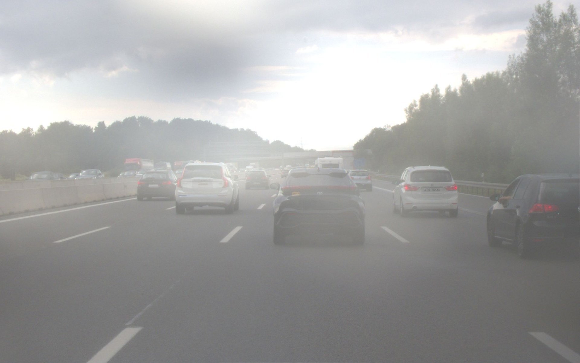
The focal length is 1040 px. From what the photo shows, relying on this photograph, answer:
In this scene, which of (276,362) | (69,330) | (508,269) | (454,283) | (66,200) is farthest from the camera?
(66,200)

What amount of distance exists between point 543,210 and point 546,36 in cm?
3868

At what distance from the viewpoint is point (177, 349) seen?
8499mm

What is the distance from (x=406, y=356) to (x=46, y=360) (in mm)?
2833

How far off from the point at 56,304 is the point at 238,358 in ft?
12.9

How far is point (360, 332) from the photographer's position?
9.43 meters

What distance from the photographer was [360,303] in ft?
38.3

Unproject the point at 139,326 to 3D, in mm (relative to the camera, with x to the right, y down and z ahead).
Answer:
(-1409, 1397, 9783)

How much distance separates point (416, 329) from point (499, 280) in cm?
437

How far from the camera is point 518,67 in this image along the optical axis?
53029 mm

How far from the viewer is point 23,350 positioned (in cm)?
848

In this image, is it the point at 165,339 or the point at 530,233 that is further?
the point at 530,233

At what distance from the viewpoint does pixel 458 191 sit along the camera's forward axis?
31054 mm

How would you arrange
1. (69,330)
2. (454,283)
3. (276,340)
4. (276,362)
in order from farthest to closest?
(454,283), (69,330), (276,340), (276,362)

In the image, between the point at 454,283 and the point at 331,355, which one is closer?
the point at 331,355

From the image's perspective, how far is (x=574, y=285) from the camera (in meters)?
15.9

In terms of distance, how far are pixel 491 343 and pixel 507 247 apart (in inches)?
291

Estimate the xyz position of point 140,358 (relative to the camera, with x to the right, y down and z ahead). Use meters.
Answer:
(-1.17, 1.42, 8.21)

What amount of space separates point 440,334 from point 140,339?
2671 millimetres

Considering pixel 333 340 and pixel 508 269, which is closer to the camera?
pixel 333 340

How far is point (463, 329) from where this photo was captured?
962 cm

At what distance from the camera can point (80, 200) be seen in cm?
4415

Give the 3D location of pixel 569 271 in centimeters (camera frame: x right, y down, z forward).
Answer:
(434, 143, 1595)
